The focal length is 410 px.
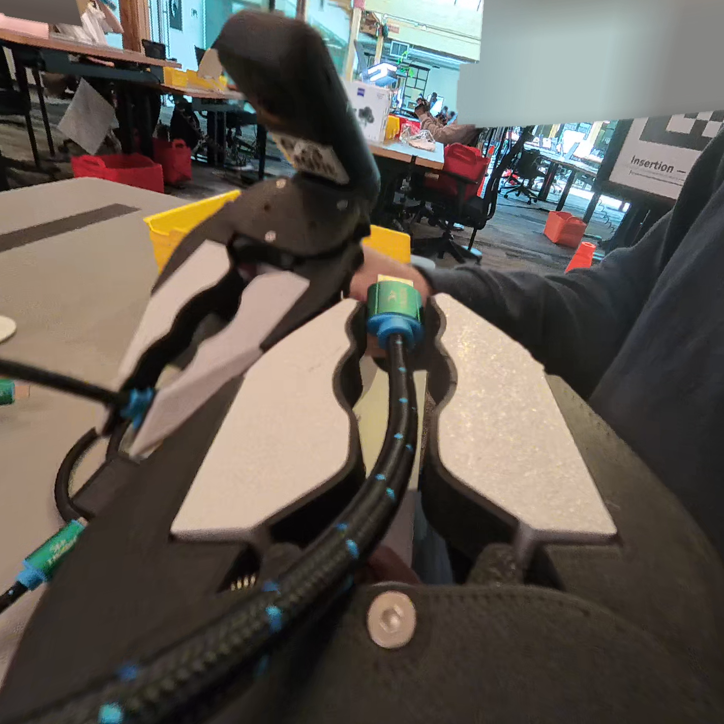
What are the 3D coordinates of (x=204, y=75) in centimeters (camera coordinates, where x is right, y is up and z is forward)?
(-125.8, 233.3, 328.5)

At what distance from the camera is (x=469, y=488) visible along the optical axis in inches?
2.69

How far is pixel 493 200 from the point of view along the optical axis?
8.818ft

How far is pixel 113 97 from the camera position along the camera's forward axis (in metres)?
3.062

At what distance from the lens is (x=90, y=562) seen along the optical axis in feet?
0.210

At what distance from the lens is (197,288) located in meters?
0.203

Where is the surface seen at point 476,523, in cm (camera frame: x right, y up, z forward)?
(1.9, -2.6, 6.7)

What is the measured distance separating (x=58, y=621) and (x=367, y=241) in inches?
23.98

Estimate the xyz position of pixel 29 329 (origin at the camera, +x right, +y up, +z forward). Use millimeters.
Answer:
(-334, 36, 445)

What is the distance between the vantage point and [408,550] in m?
0.306

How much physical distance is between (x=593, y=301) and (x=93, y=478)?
0.393 metres

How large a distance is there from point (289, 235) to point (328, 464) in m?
0.161

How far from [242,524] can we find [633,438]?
227 millimetres

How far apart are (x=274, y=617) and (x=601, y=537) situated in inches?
1.86

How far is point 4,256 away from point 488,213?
2.489 meters

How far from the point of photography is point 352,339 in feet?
0.341

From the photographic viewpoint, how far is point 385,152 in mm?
1686

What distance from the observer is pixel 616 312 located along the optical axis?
337 mm
